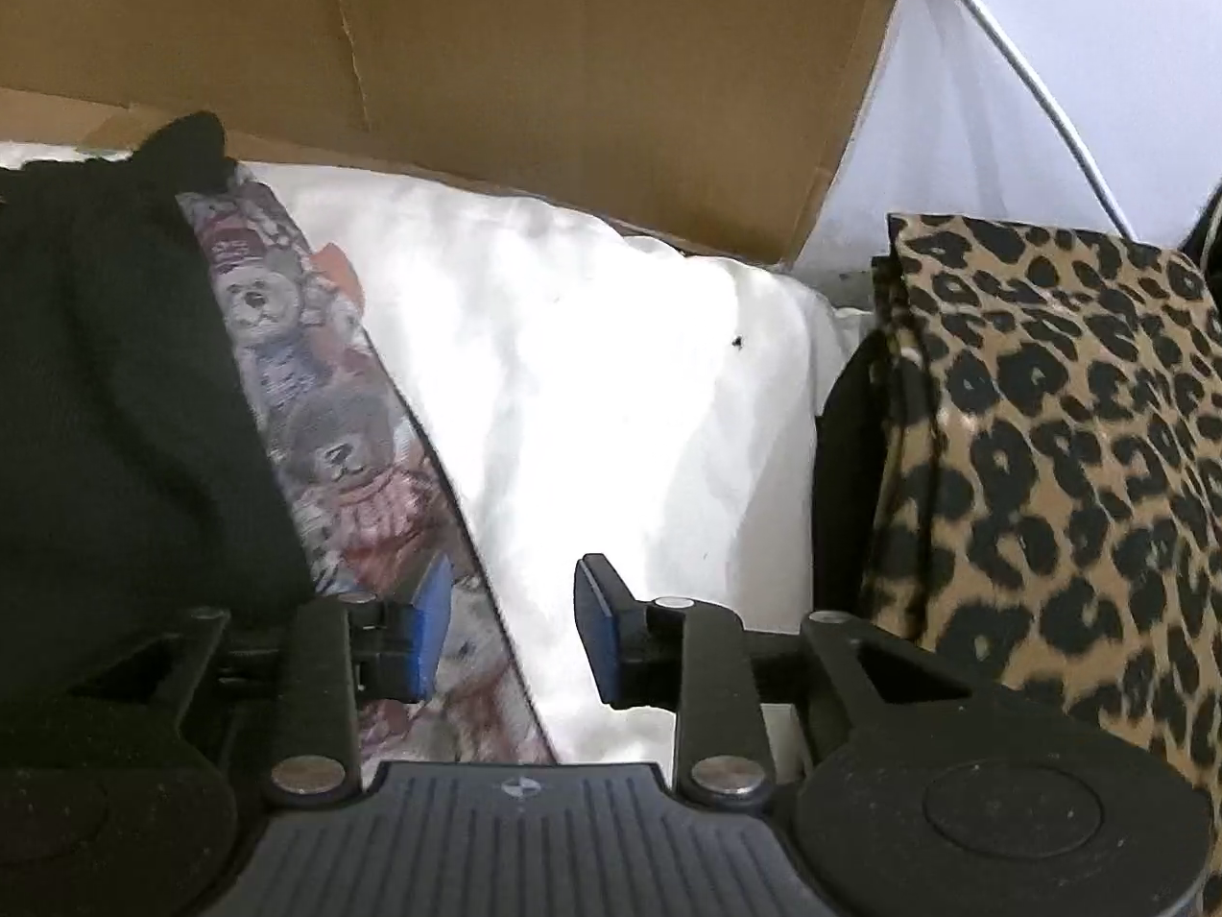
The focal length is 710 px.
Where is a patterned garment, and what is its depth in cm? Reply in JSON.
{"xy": [364, 486], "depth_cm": 22.5}
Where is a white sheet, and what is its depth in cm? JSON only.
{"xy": [609, 395], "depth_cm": 25.8}
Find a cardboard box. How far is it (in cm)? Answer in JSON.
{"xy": [619, 1], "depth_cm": 24.6}
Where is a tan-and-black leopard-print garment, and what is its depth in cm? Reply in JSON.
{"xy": [1072, 534], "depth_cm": 14.2}
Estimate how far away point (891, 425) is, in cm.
17.2
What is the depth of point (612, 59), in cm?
27.0
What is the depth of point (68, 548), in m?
0.199
